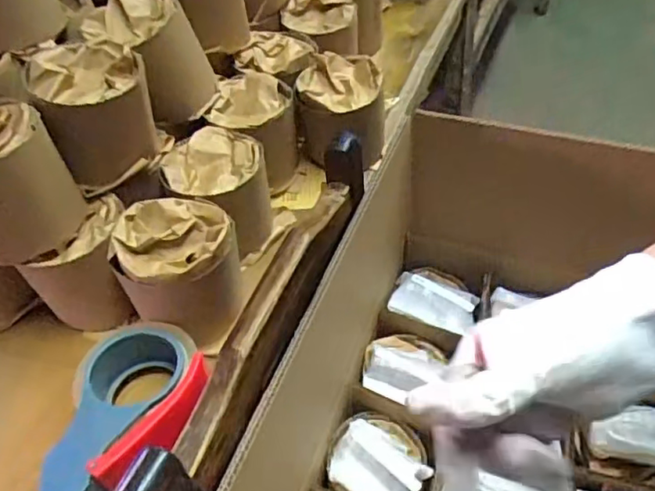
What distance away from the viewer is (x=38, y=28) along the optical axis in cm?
53.2

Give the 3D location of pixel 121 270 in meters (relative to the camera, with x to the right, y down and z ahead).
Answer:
(-0.169, 0.020, 0.463)

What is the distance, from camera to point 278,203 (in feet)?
2.12

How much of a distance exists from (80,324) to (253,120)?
0.910 feet

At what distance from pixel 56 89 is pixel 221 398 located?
313 mm

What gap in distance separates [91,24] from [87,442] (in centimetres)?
40.7

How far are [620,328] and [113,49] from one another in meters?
0.47

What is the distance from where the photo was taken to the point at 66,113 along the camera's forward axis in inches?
18.75

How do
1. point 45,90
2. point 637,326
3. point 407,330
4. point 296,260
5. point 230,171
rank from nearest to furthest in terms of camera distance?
point 637,326, point 296,260, point 45,90, point 230,171, point 407,330

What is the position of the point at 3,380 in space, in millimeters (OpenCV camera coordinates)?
(-298, 124, 518)

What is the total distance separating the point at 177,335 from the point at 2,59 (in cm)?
29.5

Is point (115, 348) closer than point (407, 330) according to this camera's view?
Yes

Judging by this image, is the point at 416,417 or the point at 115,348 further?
the point at 416,417

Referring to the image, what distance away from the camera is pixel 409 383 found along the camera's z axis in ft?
1.96

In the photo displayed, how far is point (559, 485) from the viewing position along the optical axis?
0.52 m

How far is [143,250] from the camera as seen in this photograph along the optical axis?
1.556 feet

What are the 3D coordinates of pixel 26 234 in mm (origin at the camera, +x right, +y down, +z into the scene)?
(-248, -9, 464)

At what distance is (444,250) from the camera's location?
2.324ft

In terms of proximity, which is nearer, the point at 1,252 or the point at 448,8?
the point at 1,252

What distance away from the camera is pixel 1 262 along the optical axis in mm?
475

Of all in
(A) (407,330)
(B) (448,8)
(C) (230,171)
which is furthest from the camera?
(B) (448,8)

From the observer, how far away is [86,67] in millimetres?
522

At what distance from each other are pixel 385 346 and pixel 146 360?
26.5cm
